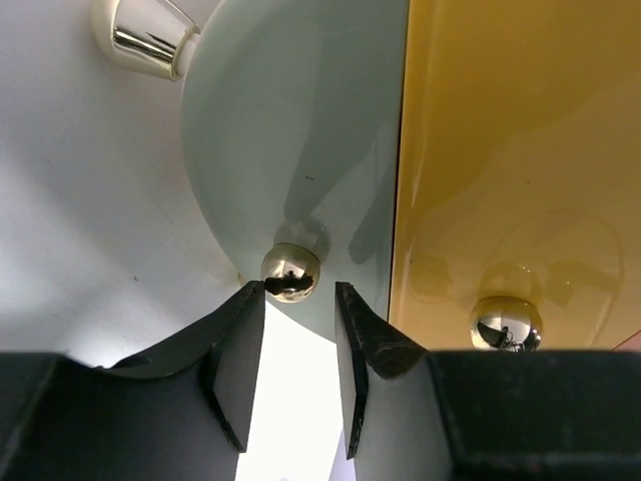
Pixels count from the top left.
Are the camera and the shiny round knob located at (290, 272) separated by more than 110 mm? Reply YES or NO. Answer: YES
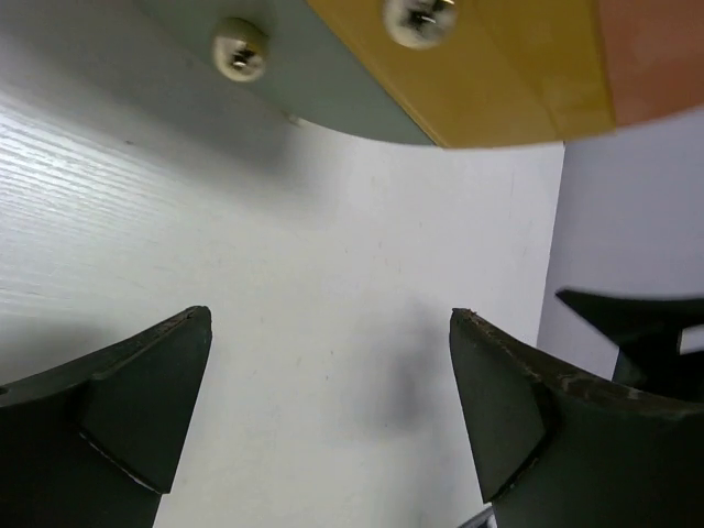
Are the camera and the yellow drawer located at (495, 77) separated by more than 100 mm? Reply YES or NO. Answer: YES
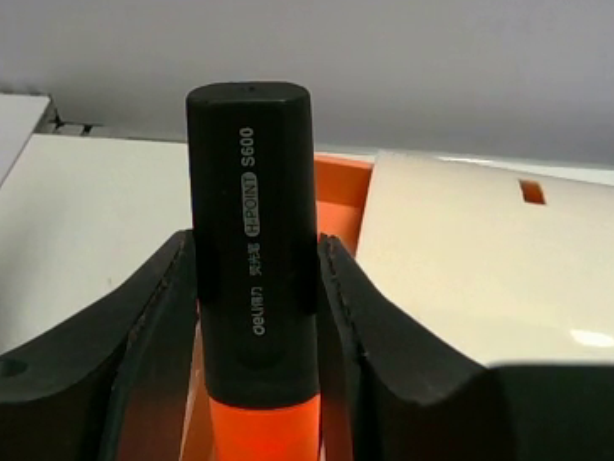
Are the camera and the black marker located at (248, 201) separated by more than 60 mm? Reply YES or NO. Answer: YES
